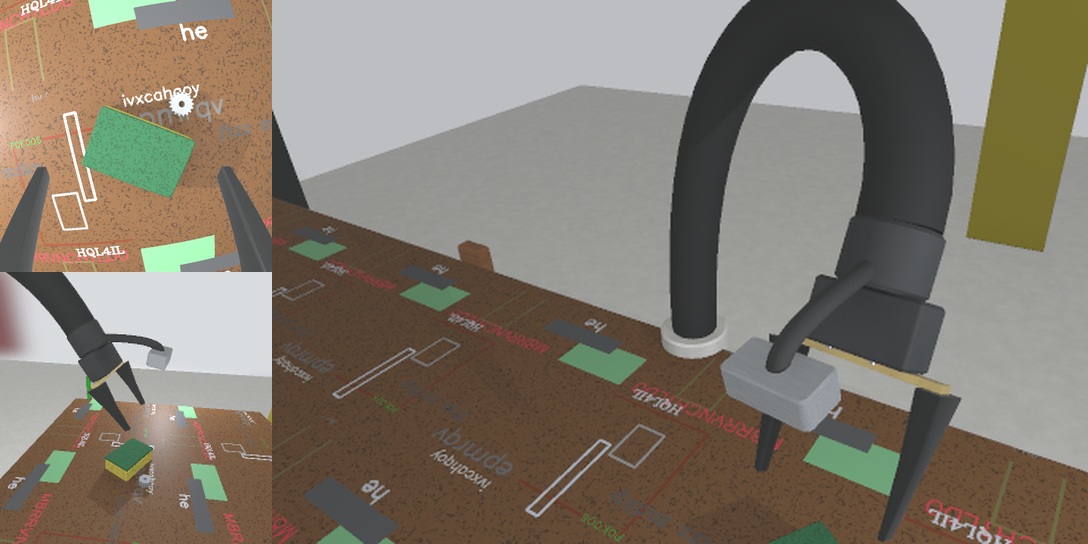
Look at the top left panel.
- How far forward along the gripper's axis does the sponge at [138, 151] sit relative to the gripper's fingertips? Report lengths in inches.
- 3.1 inches
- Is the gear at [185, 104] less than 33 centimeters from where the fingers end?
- yes
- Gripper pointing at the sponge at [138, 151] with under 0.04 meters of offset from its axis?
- no
